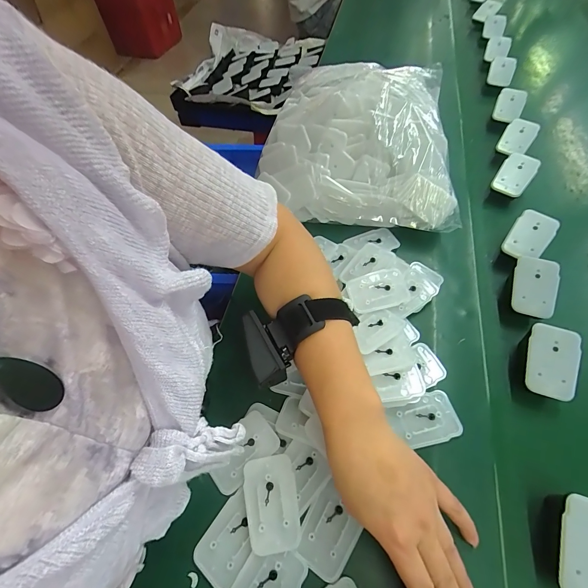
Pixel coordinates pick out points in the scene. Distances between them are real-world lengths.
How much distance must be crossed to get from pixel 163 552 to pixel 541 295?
1.450 feet

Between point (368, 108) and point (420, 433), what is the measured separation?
40.2 cm

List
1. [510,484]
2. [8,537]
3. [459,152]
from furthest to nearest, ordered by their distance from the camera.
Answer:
[459,152] > [510,484] > [8,537]

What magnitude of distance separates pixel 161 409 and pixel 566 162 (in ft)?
2.079

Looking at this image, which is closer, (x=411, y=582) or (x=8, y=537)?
(x=8, y=537)

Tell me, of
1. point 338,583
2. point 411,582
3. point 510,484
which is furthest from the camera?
point 510,484

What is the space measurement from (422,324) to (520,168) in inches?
10.84

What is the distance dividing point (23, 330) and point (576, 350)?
423 mm

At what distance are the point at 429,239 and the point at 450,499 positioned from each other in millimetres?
290

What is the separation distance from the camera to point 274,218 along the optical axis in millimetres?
284

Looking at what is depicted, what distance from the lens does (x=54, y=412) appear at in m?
0.151

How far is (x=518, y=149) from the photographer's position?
46.2 centimetres

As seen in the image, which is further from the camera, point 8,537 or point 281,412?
point 281,412

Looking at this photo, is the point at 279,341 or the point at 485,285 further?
the point at 485,285

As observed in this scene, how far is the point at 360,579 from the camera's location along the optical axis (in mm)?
259

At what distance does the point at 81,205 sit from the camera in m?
0.149

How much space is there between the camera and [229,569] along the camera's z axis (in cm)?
26.5

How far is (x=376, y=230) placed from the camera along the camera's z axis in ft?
1.430

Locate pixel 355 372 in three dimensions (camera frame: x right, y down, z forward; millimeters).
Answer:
(50, 63, 258)

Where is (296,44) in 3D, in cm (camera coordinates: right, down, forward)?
(0.7, -80.0, 100.4)

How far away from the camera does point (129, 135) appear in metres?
0.183

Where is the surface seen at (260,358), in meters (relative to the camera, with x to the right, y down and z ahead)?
(-0.030, 0.057, 0.283)

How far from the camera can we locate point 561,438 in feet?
0.989
